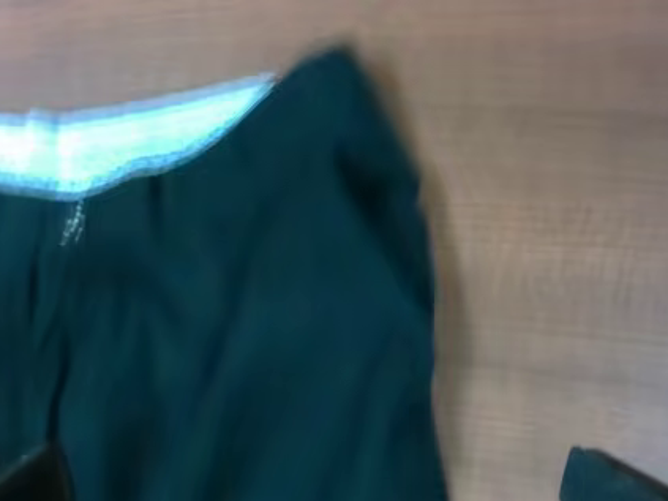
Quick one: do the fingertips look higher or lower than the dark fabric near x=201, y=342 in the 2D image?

In the 2D image, the fingertips appear lower than the dark fabric near x=201, y=342.

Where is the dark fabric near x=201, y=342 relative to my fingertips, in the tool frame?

The hand-frame displacement from the fingertips to the dark fabric near x=201, y=342 is 2.7 in to the left, 2.9 in down and 6.5 in forward.

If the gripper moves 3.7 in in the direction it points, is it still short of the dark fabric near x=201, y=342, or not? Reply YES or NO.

YES

